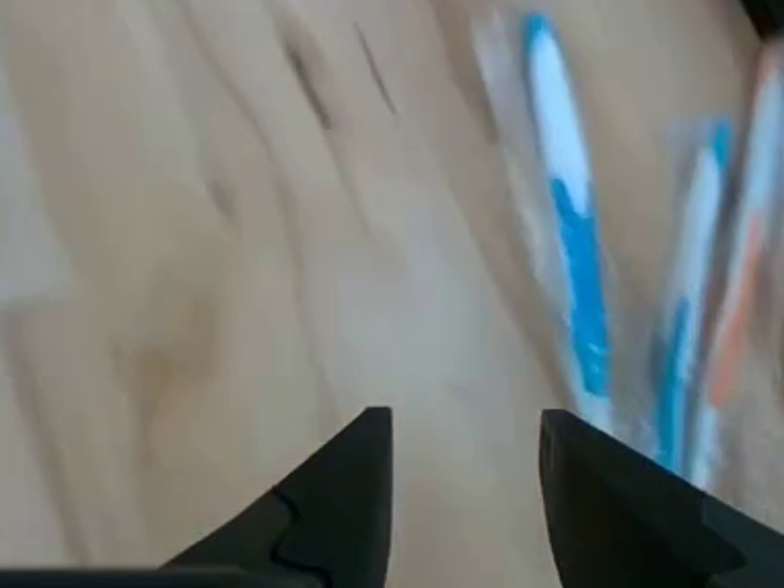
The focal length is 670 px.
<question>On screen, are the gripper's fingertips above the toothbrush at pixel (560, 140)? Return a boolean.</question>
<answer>false</answer>
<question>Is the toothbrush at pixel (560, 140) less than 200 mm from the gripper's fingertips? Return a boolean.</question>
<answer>true</answer>
